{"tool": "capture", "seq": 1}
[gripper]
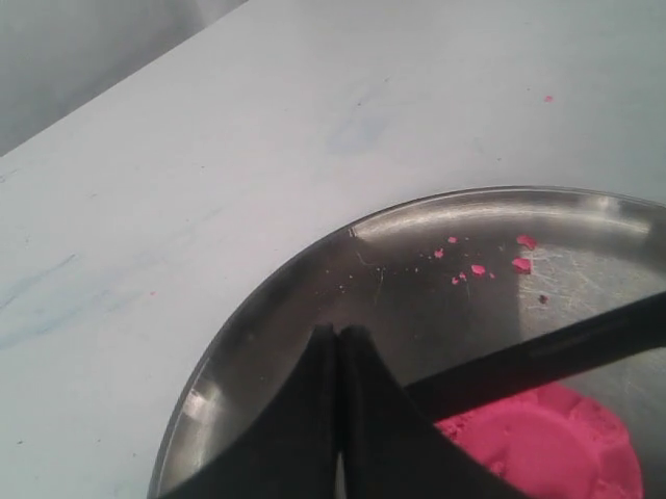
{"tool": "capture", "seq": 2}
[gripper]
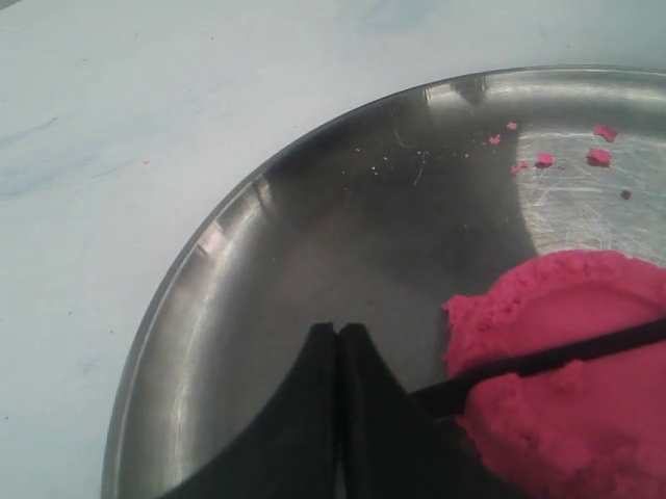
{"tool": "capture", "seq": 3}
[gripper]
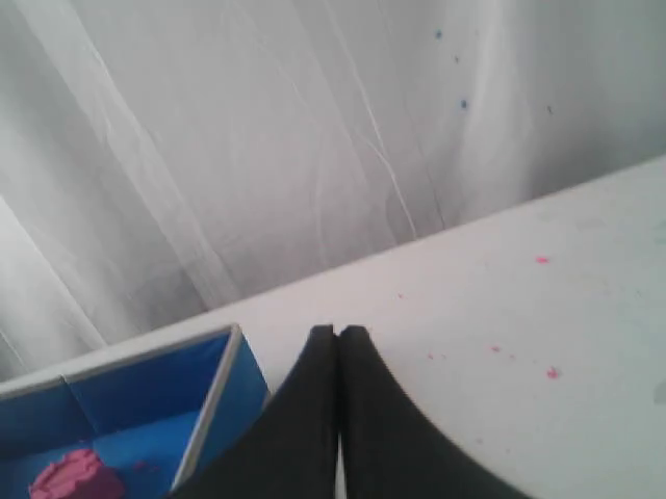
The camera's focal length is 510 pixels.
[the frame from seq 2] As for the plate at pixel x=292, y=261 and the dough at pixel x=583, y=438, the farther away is the plate.
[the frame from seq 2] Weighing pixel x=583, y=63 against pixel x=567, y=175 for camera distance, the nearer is pixel x=567, y=175.
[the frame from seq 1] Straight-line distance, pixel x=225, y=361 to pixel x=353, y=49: 34.2 centimetres.
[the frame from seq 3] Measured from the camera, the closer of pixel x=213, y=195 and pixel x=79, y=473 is pixel x=79, y=473.
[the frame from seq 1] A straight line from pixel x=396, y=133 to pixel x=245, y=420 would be 21.4 centimetres long.
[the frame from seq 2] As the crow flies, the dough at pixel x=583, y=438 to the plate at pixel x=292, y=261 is 9.9 centimetres.
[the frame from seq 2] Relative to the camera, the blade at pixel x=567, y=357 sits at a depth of 12.7 centimetres.
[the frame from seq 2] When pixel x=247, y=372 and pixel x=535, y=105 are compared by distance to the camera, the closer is pixel x=247, y=372.
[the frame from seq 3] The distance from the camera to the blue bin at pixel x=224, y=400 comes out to 40.4 centimetres.
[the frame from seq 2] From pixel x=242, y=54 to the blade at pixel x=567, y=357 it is 23.5 centimetres.
